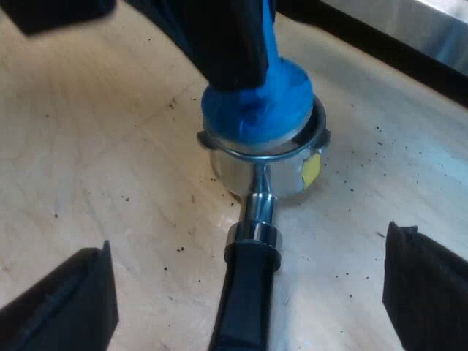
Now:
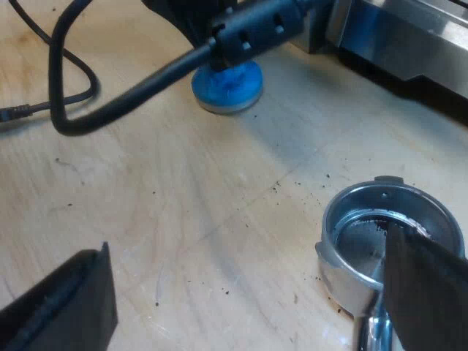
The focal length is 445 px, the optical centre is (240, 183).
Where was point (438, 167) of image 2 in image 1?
[321, 78]
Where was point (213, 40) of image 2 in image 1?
moved
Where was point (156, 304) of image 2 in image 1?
[55, 216]
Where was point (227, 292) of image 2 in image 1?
[127, 200]
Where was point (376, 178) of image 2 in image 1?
hidden
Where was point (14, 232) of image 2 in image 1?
out of view
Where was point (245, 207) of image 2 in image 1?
[142, 123]
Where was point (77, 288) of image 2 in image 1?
on the gripper
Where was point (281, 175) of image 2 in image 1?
[177, 92]
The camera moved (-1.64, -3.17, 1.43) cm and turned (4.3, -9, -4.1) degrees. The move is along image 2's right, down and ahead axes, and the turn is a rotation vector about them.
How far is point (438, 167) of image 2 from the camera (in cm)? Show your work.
In image 1: (321, 78)
Lens distortion: small
With the camera's turn undone = (321, 78) rotated by (-4.3, 9, 4.1) degrees = (401, 118)
Disparity in y = 118 - 167 = -49 px
Pixels from centre = 118 - 183 = -65 px
Depth = (focal length * move down - pixels from centre * move ahead) / disparity = (445 * (-3.17) - (-65) * 1.43) / (-49) = (-1410.65 - (-92.95)) / (-49) = -1317.7 / (-49) = 26.9 cm
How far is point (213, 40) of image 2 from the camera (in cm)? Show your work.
In image 1: it moved, so can't triangulate
Estimated depth: about 17.6 cm
